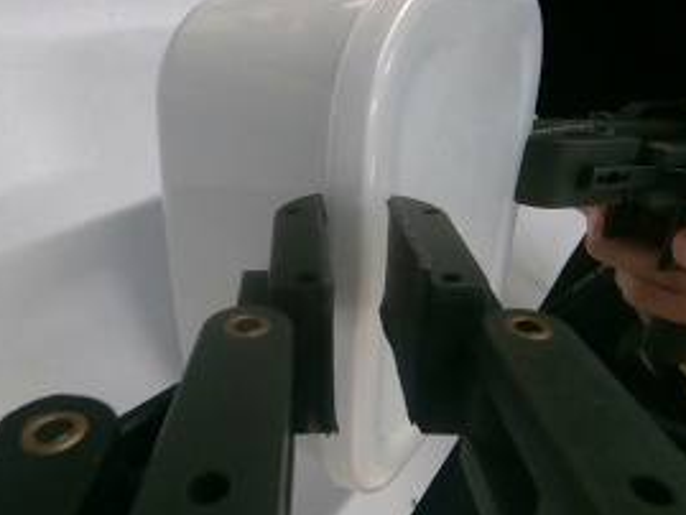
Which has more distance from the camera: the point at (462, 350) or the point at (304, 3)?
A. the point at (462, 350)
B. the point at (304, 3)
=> B
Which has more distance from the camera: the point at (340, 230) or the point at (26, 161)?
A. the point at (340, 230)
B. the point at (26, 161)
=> B
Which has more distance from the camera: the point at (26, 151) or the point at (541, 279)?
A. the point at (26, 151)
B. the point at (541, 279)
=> B
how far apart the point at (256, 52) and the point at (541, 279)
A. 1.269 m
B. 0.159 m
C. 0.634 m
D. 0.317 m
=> D
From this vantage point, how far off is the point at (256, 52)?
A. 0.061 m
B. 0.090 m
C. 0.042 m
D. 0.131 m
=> D
